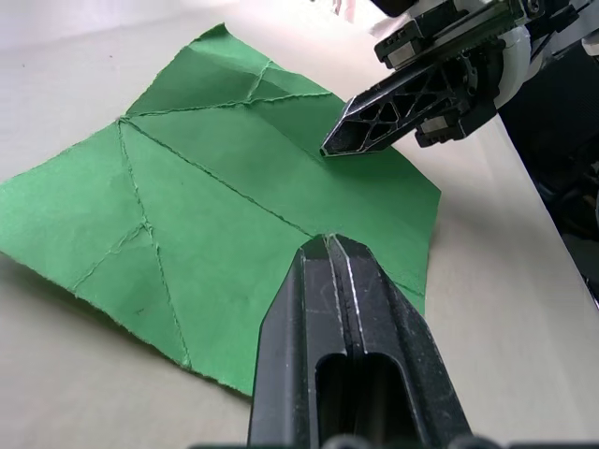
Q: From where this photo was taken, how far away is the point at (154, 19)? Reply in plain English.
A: It's 240 millimeters away.
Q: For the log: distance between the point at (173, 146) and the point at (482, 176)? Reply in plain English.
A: Around 246 millimeters.
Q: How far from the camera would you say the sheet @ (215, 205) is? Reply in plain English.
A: About 128 millimeters from the camera.
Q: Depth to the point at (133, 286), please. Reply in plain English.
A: Roughly 96 millimeters.
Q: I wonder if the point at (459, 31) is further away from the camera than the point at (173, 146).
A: Yes
